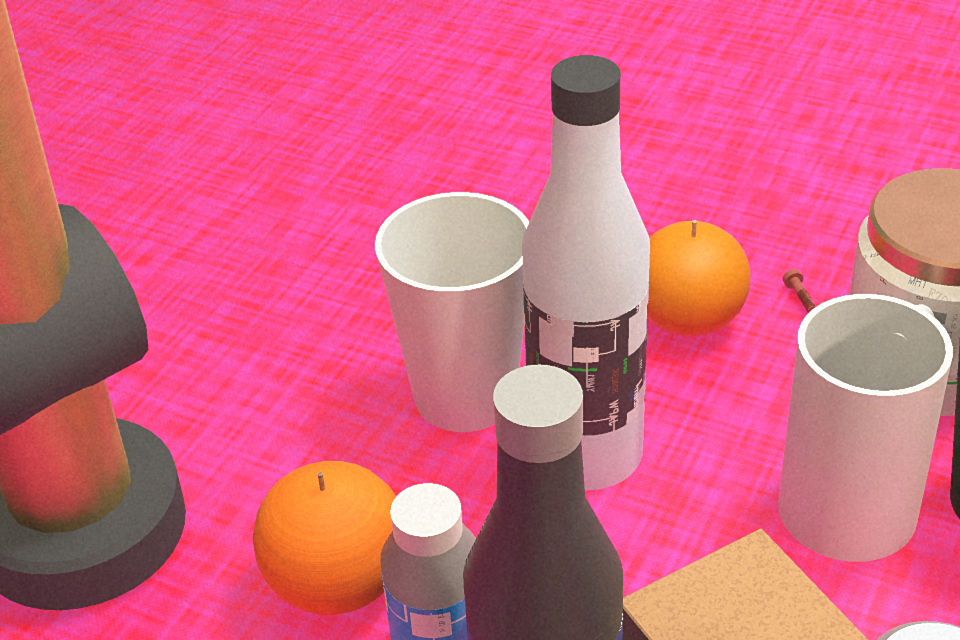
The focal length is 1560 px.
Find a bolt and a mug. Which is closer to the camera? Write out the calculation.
Bolt: at (796, 284), depth ~ 90.0 cm
Mug: at (860, 432), depth ~ 69.9 cm
Compare the depths: 69.9 < 90.0
Closer to the camera: mug
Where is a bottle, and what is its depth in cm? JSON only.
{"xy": [541, 524], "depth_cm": 54.1}
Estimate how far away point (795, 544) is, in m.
0.766
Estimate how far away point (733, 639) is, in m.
0.623
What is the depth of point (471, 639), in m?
0.591
